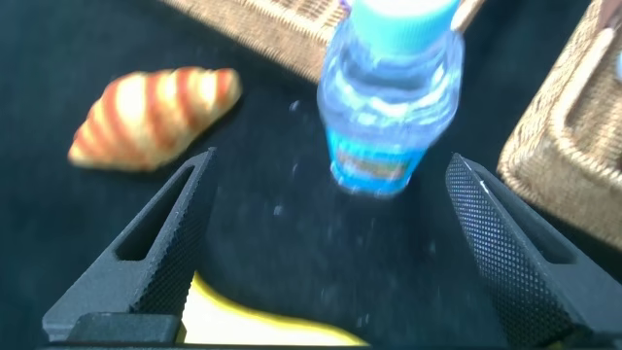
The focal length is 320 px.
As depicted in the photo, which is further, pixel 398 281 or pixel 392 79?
pixel 398 281

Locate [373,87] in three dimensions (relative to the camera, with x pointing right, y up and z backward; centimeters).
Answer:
(2.4, 3.4, -11.7)

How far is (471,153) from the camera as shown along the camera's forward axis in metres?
0.243

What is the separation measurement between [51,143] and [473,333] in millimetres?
389

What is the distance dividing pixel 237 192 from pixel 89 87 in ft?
0.630

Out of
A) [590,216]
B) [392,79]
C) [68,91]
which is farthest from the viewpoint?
[68,91]

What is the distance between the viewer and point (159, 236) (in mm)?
89

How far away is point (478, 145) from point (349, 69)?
0.563ft

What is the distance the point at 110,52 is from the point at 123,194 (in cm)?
15.4

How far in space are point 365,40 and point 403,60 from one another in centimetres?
1.4

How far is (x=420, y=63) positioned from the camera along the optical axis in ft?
0.349

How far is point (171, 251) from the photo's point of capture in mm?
88

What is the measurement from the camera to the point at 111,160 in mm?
257

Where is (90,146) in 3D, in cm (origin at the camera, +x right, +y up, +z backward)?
(-17.7, 2.6, -25.4)

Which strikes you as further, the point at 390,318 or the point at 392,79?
the point at 390,318

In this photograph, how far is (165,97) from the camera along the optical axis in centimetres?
24.6

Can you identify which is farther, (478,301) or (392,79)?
(478,301)

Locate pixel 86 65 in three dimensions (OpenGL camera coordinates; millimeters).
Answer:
(-224, 113, -314)

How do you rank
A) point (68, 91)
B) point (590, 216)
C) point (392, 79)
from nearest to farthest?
1. point (392, 79)
2. point (590, 216)
3. point (68, 91)

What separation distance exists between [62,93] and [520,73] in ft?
1.377

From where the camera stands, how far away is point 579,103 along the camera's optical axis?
0.780ft

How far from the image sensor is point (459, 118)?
0.252 m

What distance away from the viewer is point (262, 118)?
0.274m
